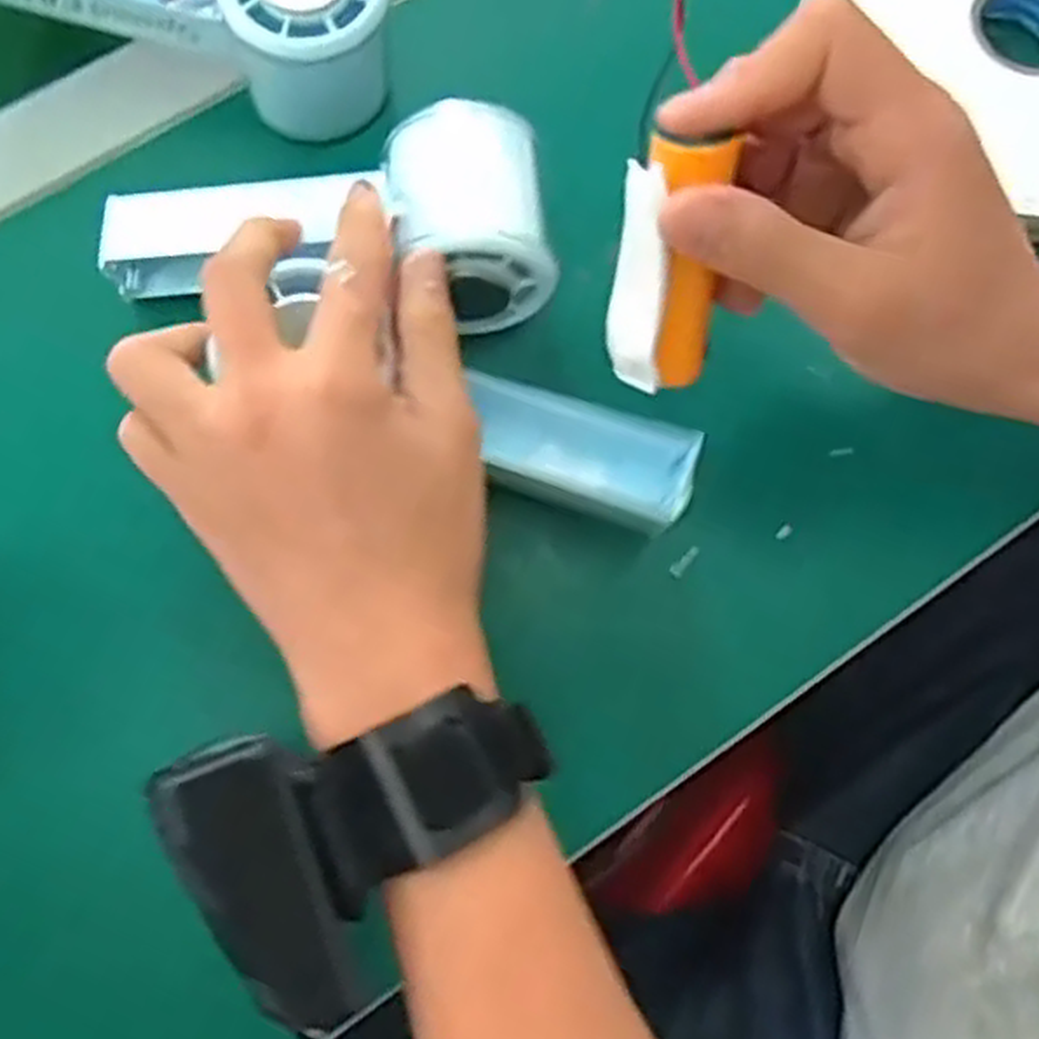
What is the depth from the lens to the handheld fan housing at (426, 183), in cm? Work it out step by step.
Edge pixels: (99, 271), (541, 191)
True size across the view ≈ 15.2 cm
Size in the image = √((541 - 99)² + (271 - 191)²) = 449 px
Focal length ≈ 1000 px
Depth = focal length · true size / size in the image = 1000 · 15.2 / 449 = 33.9 cm
